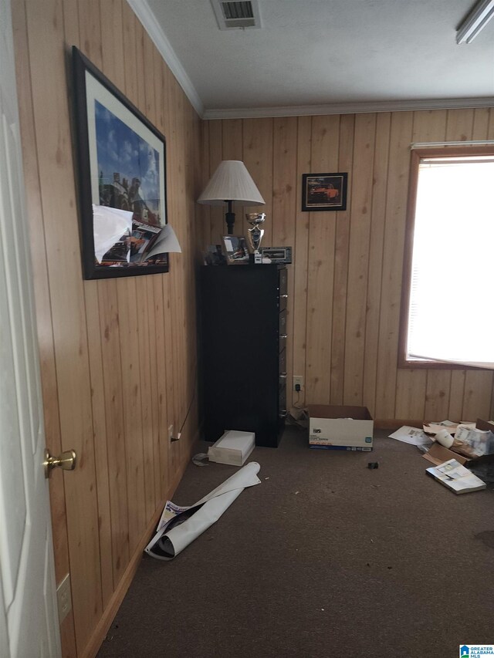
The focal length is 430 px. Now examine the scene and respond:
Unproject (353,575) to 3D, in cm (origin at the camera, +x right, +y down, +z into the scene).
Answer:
(46, 105, 183)

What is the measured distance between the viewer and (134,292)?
1.83 m

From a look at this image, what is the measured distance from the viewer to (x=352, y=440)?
9.87ft

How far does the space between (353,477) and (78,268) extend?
209cm

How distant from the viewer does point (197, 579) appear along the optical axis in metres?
1.81

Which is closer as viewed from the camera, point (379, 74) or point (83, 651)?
point (83, 651)

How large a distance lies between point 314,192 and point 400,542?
2369 millimetres

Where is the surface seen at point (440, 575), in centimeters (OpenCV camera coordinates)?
(82, 105, 183)

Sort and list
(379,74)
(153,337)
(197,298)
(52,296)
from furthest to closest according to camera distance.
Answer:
1. (197,298)
2. (379,74)
3. (153,337)
4. (52,296)

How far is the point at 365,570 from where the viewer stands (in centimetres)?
186

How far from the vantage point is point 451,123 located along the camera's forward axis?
10.0ft

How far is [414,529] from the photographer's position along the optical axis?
2.13 m

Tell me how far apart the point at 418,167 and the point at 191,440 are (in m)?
2.56

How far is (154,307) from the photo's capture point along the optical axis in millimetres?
2127

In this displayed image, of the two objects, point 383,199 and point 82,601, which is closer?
point 82,601

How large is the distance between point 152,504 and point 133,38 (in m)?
2.11

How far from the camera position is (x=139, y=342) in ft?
6.26

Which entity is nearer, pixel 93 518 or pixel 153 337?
pixel 93 518

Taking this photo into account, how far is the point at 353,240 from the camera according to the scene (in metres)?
3.26

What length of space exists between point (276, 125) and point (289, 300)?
1307 mm

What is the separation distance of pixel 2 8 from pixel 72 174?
69 cm

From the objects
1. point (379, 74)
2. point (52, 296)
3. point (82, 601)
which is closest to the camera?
point (52, 296)

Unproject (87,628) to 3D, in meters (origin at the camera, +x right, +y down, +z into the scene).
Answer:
(-0.53, 1.00, 1.43)
